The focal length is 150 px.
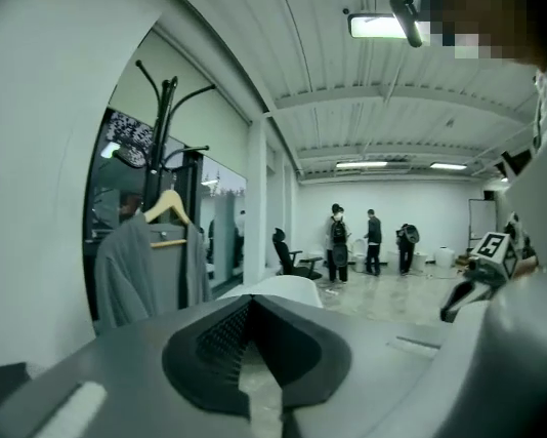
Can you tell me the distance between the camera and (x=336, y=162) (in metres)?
3.44

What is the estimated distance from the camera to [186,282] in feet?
1.43

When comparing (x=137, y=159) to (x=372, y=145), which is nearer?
(x=137, y=159)

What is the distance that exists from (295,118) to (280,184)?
1141 mm

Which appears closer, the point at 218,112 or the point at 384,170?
the point at 218,112

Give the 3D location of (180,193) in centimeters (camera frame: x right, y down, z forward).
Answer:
(-66.1, -18.9, 98.1)

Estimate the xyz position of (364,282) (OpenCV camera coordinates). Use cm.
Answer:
(179.1, 121.6, 273.6)

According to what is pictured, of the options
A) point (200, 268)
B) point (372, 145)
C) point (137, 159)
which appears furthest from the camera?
point (372, 145)

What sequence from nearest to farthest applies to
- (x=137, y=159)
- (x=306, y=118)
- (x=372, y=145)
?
(x=137, y=159), (x=306, y=118), (x=372, y=145)

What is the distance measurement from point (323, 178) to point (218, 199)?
311.5cm

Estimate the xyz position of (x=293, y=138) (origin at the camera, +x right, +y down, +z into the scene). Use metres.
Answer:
(0.406, -1.519, 2.784)

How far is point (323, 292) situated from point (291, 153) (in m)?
2.69

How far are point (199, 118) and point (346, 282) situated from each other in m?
3.38

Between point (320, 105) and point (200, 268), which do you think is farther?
point (320, 105)

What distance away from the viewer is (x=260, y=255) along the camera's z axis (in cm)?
178.7

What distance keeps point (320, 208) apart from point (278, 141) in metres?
2.12

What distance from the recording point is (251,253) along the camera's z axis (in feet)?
5.80

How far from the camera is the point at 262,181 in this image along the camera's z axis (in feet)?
6.10

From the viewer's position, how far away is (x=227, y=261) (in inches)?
70.98

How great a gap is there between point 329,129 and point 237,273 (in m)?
2.80

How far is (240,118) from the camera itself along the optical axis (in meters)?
1.66

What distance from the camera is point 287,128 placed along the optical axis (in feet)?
7.69

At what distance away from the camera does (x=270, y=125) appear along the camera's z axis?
2.17 m
